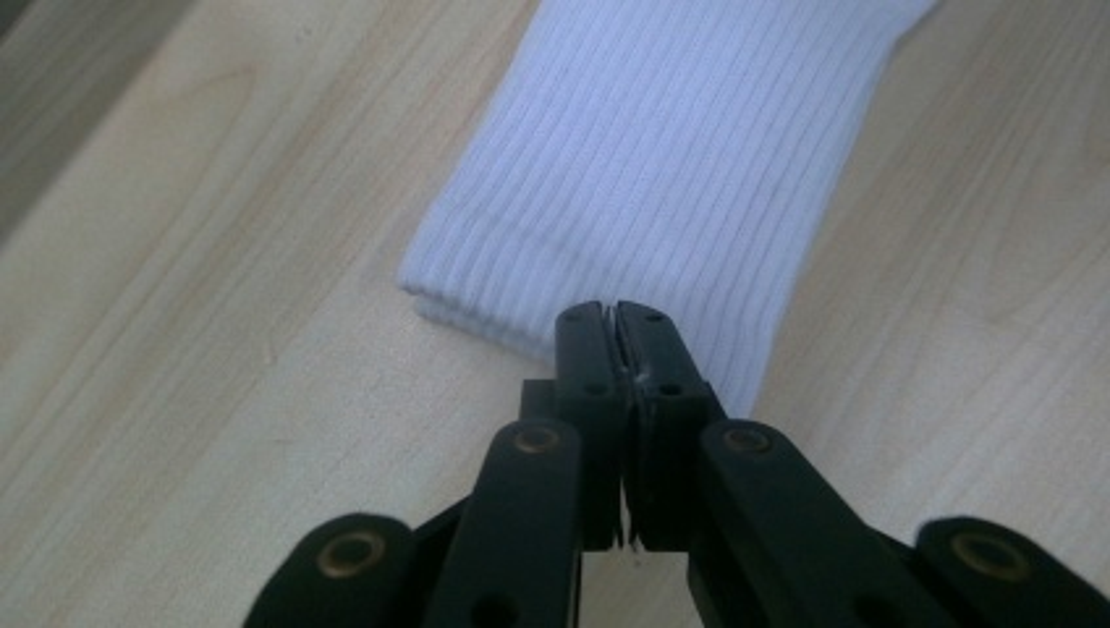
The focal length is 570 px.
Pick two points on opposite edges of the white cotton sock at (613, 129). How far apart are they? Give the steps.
True size ≈ 7.6 cm
Edges: (503, 81), (817, 220)
Size in pixels = √((817 − 503)² + (220 − 81)²) = 343 px
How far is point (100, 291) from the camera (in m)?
0.125
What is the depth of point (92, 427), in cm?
12.2
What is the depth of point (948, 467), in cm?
12.1
